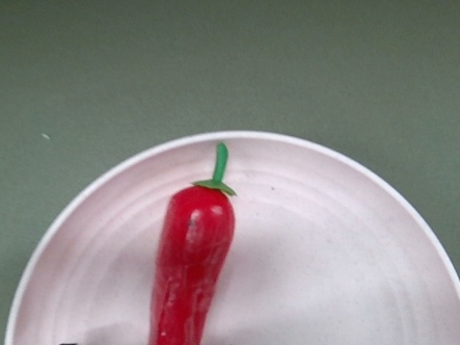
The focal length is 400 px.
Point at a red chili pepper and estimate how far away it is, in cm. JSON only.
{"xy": [188, 281], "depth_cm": 16.7}
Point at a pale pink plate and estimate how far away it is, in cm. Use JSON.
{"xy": [341, 300], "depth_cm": 18.7}
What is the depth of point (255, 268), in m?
0.187
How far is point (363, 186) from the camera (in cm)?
17.2
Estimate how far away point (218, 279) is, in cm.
17.8
